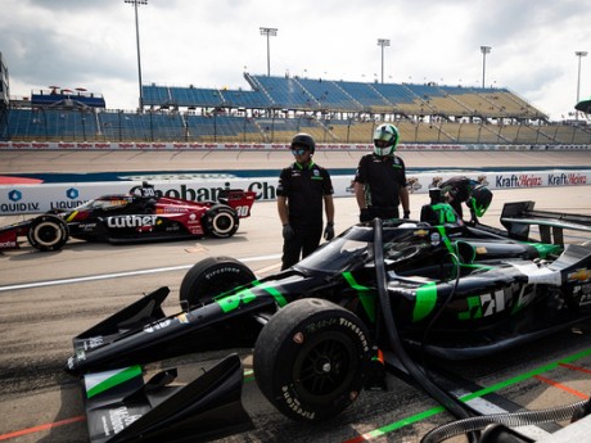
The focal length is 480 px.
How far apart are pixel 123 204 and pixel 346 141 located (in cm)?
3494

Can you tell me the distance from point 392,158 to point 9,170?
89.5 ft

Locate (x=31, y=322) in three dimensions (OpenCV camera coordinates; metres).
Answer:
(-2.85, 1.10, 5.52)

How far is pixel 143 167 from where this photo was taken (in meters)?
29.5

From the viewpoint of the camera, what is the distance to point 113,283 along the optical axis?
7190 mm

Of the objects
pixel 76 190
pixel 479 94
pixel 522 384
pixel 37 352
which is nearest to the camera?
pixel 522 384

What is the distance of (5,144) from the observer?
32.6 m

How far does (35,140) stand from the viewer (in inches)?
1416

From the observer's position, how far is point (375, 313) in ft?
12.6

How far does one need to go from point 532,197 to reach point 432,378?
18.5m

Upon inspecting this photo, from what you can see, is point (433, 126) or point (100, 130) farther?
point (433, 126)

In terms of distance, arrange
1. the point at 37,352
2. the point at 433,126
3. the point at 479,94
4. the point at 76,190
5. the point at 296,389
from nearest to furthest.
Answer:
the point at 296,389, the point at 37,352, the point at 76,190, the point at 433,126, the point at 479,94

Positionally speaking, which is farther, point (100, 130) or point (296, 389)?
point (100, 130)

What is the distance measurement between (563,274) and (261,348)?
115 inches

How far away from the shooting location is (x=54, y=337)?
5.04 m

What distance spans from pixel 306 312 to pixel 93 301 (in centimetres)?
421

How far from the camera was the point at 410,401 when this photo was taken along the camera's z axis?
340 cm

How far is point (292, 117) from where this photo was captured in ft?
165

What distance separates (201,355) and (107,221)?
6.66 meters

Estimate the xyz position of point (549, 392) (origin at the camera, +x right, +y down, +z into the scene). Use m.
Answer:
(1.89, 1.27, 3.43)

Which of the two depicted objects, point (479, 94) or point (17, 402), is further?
point (479, 94)

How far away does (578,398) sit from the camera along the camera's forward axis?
333 centimetres

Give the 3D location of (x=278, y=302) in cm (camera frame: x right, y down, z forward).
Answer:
(-13, 62, 375)
